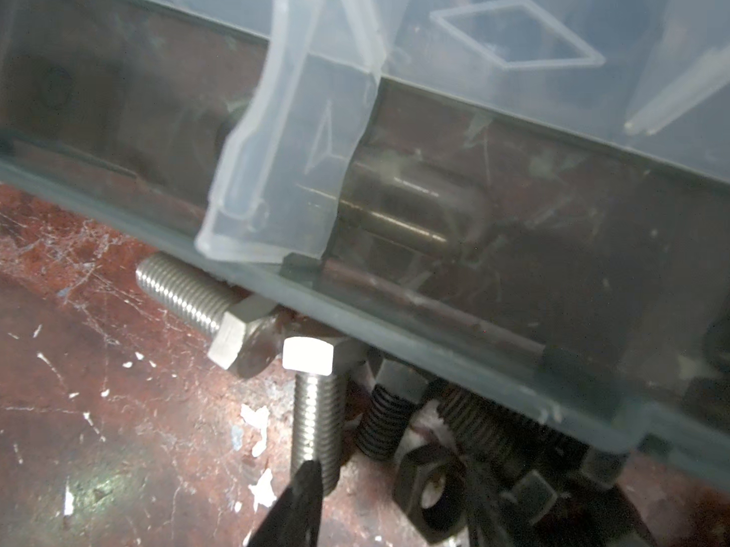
Distance from the black nut at <427, 500> to the surface at <85, 509>?
1: 3.2 inches
2: 5.3 inches
3: 1.9 inches
4: 8.7 inches
2
Work out whether the surface at <321, 160> or the surface at <101, 466> is the more distant one.
1: the surface at <101, 466>
2: the surface at <321, 160>
1
I'd like the distance from the camera to the surface at <85, 509>.
1: 3.4 inches
2: 2.2 inches
3: 8.6 inches
4: 5.4 inches
4
